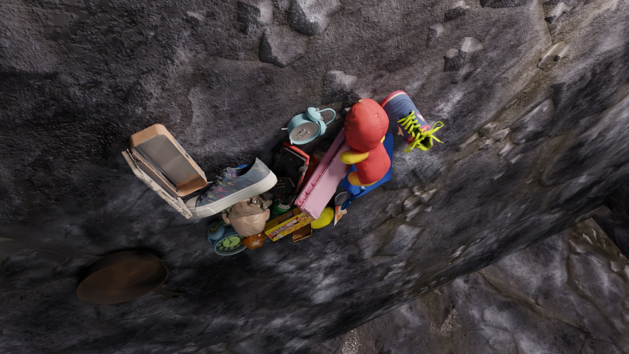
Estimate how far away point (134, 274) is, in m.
1.24
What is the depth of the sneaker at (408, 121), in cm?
113.0
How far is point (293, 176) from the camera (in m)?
1.07
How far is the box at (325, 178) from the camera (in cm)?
110.2
